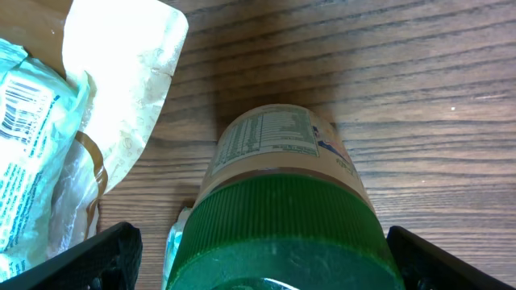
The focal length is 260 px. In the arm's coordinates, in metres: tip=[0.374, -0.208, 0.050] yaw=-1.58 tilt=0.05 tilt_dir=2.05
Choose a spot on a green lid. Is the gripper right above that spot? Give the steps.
Green lid: pixel (282, 228)
Going straight down, the gripper lands at: (261, 159)
Error right in the image ≈ 0.007 m
Error up in the image ≈ 0.027 m (as if seen from straight overhead; perspective puts the point's pixel below the landing spot)
Image right, in the arm's axes = (cos(yaw), sin(yaw)) = (cos(-1.58), sin(-1.58)) = (-0.009, -1.000)
Image up, in the arm's axes = (-sin(yaw), cos(yaw)) = (1.000, -0.009)
Move = error right * image right + error up * image up = 0.007 * (-0.009, -1.000) + 0.027 * (1.000, -0.009) = (0.027, -0.007) m
New position = tip + move = (0.374, -0.208) + (0.027, -0.007) = (0.401, -0.215) m
Length of the move = sqrt(0.027^2 + (-0.007)^2) = 0.028 m
Lined up (within 0.02 m)? 0.028 >= 0.02, so no
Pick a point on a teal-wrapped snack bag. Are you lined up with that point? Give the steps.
Teal-wrapped snack bag: pixel (42, 105)
Going straight down, the gripper lands at: (261, 159)
Error right in the image ≈ -0.089 m
Error up in the image ≈ 0.038 m
Image right, in the arm's axes = (cos(yaw), sin(yaw)) = (cos(-1.58), sin(-1.58)) = (-0.009, -1.000)
Image up, in the arm's axes = (-sin(yaw), cos(yaw)) = (1.000, -0.009)
Move = error right * image right + error up * image up = -0.089 * (-0.009, -1.000) + 0.038 * (1.000, -0.009) = (0.039, 0.089) m
New position = tip + move = (0.374, -0.208) + (0.039, 0.089) = (0.413, -0.119) m
Length of the move = sqrt(0.039^2 + 0.089^2) = 0.097 m
Lined up (within 0.02 m)? 0.097 >= 0.02, so no
